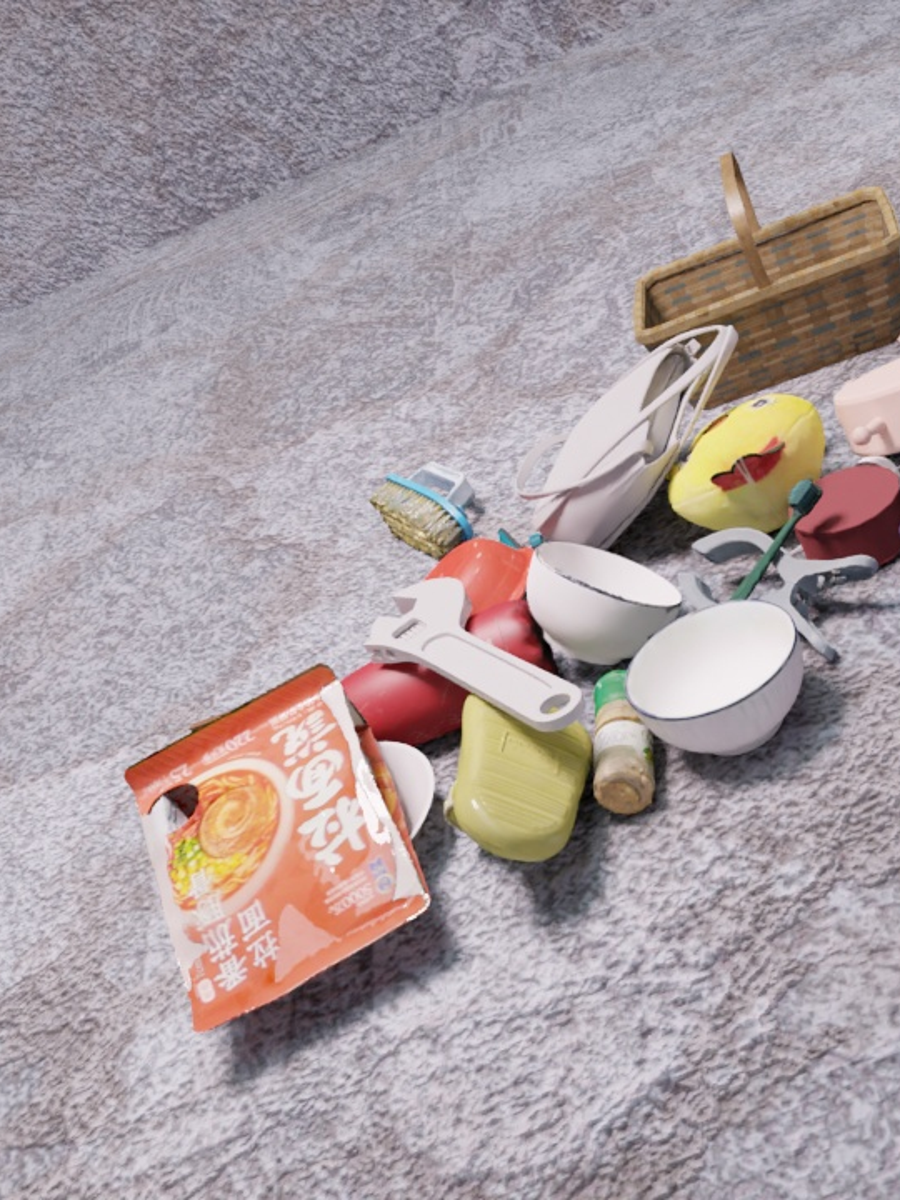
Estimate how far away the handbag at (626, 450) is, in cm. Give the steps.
Opposite edges: (734, 327), (544, 539)
Real size ≈ 23.3 cm
Size in the image = √((734 − 544)² + (539 − 327)²) = 285 px
Focal length ≈ 1530 px
Distance = focal length × real size / size in the image = 1530 × 23.3 / 285 = 125.1 cm
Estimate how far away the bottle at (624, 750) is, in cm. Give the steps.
Opposite edges: (624, 668), (624, 816)
Real size ≈ 9.8 cm
Size in the image = 816 − 668 = 148 px
Distance = focal length × real size / size in the image = 1530 × 9.8 / 148 = 101.3 cm
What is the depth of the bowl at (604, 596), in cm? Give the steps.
Opposite edges: (526, 597), (683, 597)
Real size ≈ 11.4 cm
Size in the image = 683 − 526 = 157 px
Distance = focal length × real size / size in the image = 1530 × 11.4 / 157 = 111.1 cm
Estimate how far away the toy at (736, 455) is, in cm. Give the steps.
Opposite edges: (674, 469), (822, 469)
Real size ≈ 11.7 cm
Size in the image = 822 − 674 = 148 px
Distance = focal length × real size / size in the image = 1530 × 11.7 / 148 = 121.0 cm
